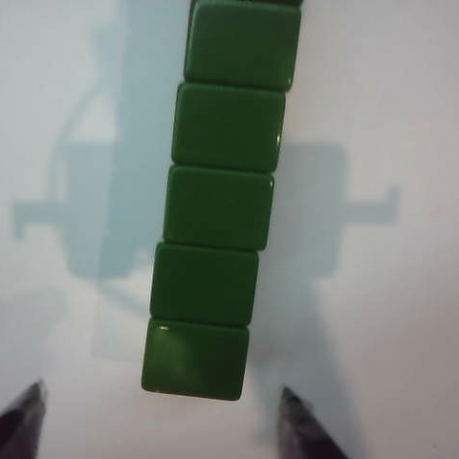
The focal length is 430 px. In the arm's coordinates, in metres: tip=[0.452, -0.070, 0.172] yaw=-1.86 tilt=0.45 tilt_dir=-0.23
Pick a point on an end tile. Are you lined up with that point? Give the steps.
End tile: pixel (195, 359)
Where the gripper would land: (184, 308)
Gap right in the picture ≈ 0.006 m
Gap up in the picture ≈ -0.022 m
Picture right, in the arm's axes = (cos(yaw), sin(yaw)) = (cos(-1.86), sin(-1.86)) = (-0.285, -0.958)
Picture up, in the arm's axes = (-sin(yaw), cos(yaw)) = (0.958, -0.285)
Move = gap right × picture right + gap up × picture up = 0.006 × (-0.285, -0.958) + (-0.022) × (0.958, -0.285) = (-0.023, 0.001) m
New position = tip + move = (0.452, -0.070) + (-0.023, 0.001) = (0.429, -0.069) m
Distance to move = √((-0.023)² + 0.001²) = 0.023 m
Lined up (within 0.02 m)? 0.023 ≥ 0.02, so no
